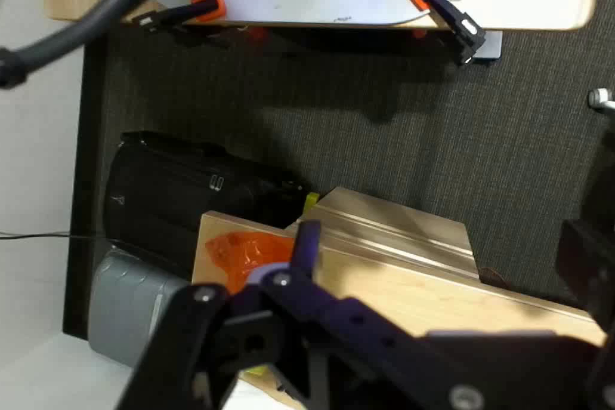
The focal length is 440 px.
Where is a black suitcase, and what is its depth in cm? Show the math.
Position in the image: (176, 178)
Endpoints: (177, 275), (220, 146)
Size in pixels = √((220 − 177)² + (275 − 146)²) = 136 px
Real size ≈ 41.6 cm
Distance from the camera = focal length × real size ÷ size in pixels = 440 × 41.6 ÷ 136 = 134.6 cm
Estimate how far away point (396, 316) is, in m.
0.60
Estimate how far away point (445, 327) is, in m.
0.60
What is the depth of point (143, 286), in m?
1.33
